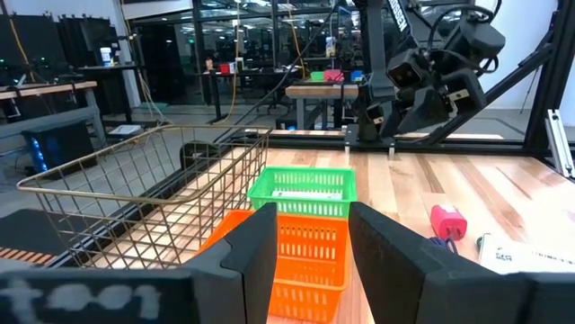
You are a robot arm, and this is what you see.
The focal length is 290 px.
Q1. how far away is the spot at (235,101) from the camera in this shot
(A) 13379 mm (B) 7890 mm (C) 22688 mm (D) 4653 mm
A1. D

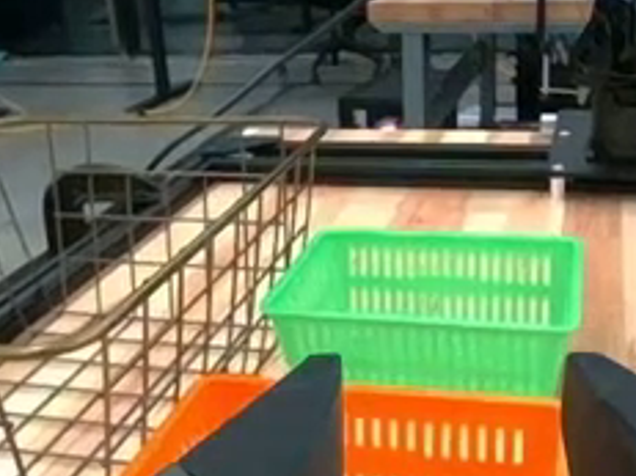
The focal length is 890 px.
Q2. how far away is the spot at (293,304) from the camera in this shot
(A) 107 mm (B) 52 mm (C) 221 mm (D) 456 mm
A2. D

